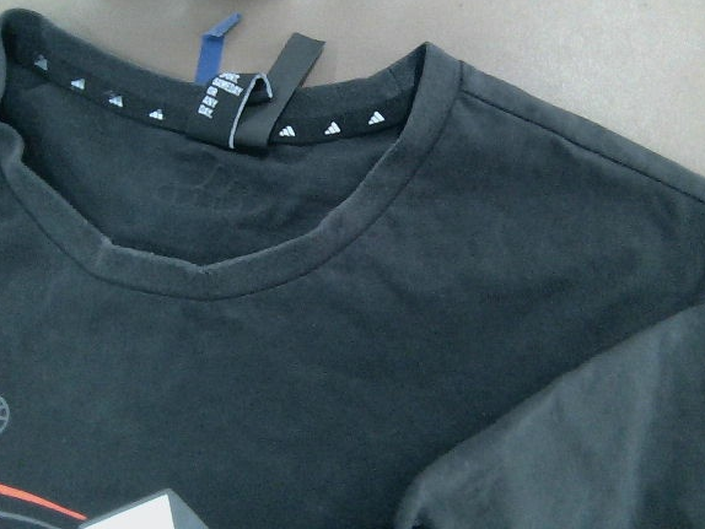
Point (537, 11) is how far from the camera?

24.5 centimetres

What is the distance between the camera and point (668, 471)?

20.8 centimetres

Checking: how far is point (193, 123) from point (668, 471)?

22.9 centimetres

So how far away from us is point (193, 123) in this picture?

23.9 centimetres

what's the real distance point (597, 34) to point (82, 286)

24.2 centimetres

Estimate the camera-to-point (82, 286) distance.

23.4 centimetres

